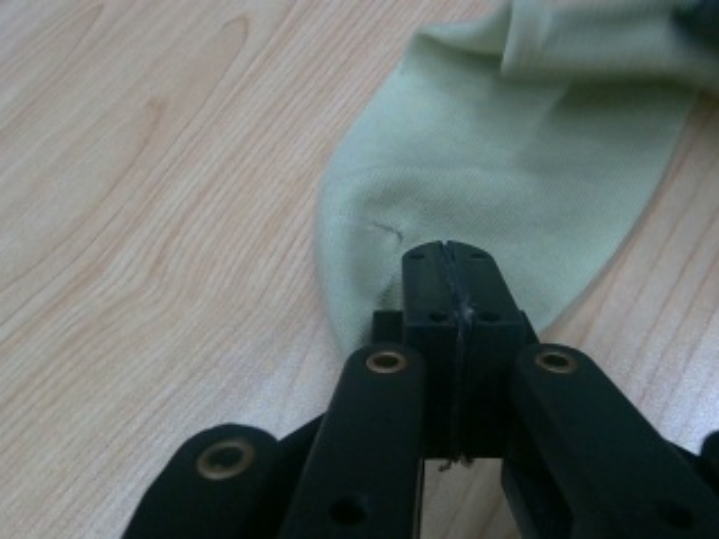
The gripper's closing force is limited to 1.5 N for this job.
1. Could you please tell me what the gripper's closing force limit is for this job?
The gripper's closing force limit is 1.5 N.
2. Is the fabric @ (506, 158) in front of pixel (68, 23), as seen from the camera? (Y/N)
Y.
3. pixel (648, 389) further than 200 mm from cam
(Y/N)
N.
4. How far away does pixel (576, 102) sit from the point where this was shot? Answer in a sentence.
The camera is separated from pixel (576, 102) by 112 mm.
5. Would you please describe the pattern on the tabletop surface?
It has a light wood-grain pattern with streaky lines.
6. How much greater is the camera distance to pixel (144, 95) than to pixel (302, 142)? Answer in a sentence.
Relative to pixel (302, 142), pixel (144, 95) is further back by 25 mm.
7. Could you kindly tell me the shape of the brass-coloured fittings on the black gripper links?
Round, like rings
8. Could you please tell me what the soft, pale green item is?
A piece of fabric
